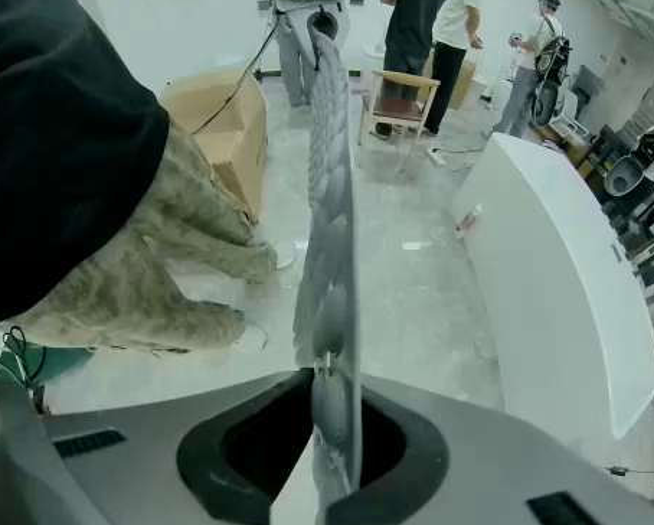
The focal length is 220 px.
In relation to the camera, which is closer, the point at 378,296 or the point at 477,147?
the point at 378,296

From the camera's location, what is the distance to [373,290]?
1.118 meters

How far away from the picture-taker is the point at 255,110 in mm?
1111

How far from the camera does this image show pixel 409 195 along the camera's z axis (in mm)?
1451

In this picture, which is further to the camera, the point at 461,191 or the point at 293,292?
the point at 461,191

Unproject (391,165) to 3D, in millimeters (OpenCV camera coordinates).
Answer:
(511, -767, 1602)

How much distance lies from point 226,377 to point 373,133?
7.048ft

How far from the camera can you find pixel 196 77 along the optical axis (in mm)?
1028

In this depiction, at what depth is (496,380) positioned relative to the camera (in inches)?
35.47

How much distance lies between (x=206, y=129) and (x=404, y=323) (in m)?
1.509

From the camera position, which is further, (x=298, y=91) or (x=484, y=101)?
(x=484, y=101)

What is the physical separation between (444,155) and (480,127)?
3.702 feet

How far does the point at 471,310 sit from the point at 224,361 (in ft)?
4.317

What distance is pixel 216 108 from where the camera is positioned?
1013 mm

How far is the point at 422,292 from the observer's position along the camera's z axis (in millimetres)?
1120

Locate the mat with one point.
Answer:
[327, 426]

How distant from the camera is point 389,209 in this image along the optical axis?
4.526 feet

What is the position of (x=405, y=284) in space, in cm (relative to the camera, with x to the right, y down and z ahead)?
(42.3, 12.1, 113.8)
